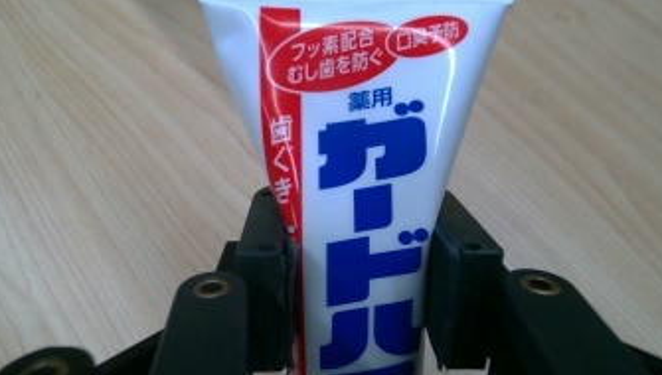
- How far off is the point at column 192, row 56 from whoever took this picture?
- Somewhere near 21.8 cm.
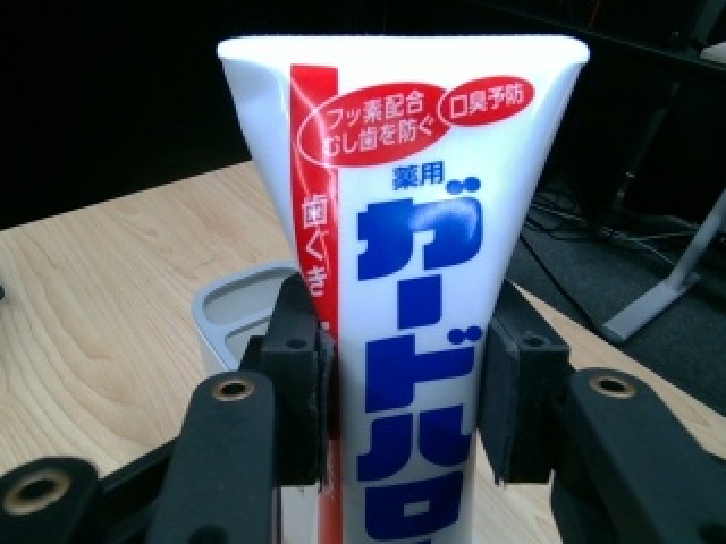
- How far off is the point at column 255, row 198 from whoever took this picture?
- Somewhere near 56.9 cm.
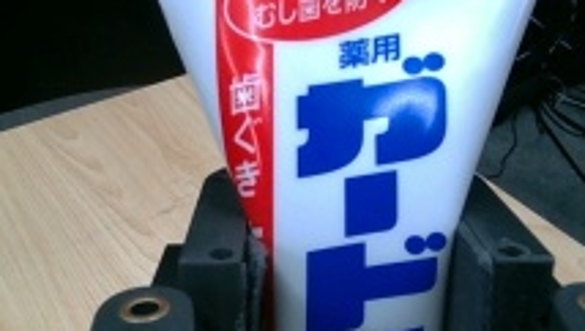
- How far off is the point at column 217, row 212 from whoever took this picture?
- Somewhere near 8.4 cm.
